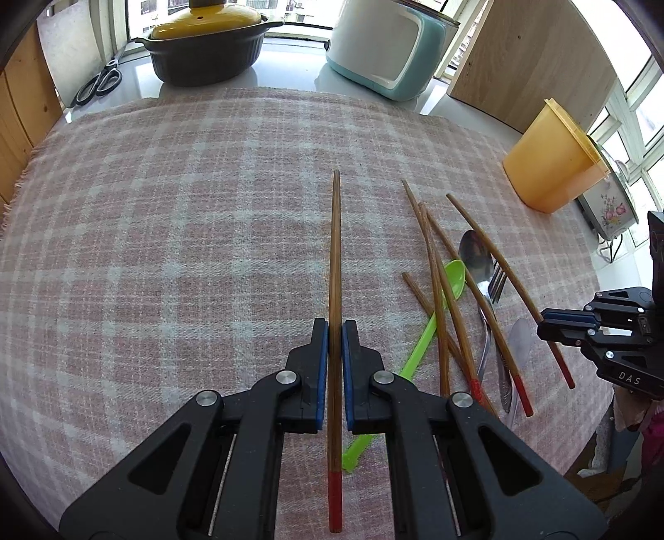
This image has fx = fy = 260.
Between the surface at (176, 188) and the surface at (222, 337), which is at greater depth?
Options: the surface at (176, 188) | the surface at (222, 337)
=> the surface at (176, 188)
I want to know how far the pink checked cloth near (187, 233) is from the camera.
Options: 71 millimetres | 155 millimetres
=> 155 millimetres
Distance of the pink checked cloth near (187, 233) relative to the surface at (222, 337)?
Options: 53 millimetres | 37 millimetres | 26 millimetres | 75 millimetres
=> 75 millimetres
